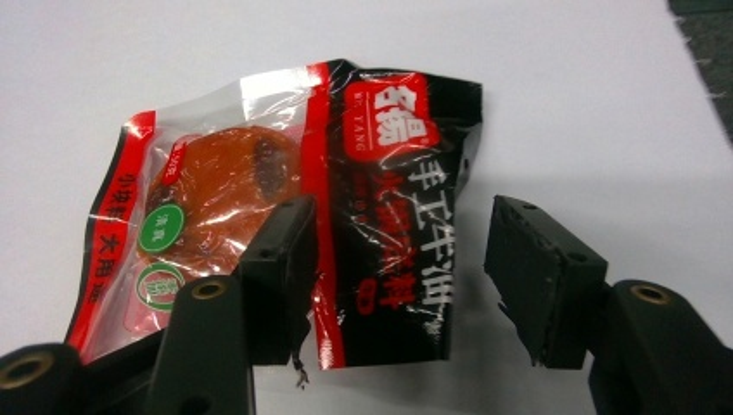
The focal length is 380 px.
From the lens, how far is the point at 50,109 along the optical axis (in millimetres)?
207

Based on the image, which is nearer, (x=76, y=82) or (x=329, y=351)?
(x=329, y=351)

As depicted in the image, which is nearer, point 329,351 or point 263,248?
point 263,248

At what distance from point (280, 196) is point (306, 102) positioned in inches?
1.68

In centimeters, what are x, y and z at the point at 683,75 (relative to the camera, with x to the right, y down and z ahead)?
(12.2, -5.1, 14.4)

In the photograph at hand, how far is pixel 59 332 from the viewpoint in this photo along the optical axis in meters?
0.138

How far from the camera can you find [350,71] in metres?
0.147

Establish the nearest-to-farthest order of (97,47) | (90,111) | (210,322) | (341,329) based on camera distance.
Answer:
1. (210,322)
2. (341,329)
3. (90,111)
4. (97,47)

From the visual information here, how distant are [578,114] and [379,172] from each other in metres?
0.084

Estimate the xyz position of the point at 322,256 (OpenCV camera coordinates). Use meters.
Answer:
(-0.013, 0.015, 0.110)

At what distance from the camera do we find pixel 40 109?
0.684 ft

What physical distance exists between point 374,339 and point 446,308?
0.021 meters

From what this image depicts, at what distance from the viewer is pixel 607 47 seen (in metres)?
0.157

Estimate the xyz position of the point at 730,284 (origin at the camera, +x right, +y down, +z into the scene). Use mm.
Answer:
(104, 22, 107)

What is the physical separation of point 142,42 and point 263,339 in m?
0.225

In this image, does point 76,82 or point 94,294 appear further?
point 76,82

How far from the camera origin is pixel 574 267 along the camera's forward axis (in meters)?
0.066

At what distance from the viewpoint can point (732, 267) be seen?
109 mm

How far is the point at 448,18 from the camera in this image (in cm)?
18.4

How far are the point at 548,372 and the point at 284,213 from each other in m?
0.085

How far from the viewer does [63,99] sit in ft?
0.687

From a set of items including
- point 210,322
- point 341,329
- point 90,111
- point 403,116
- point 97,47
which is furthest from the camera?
point 97,47

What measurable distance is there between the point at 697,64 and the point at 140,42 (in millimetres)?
278
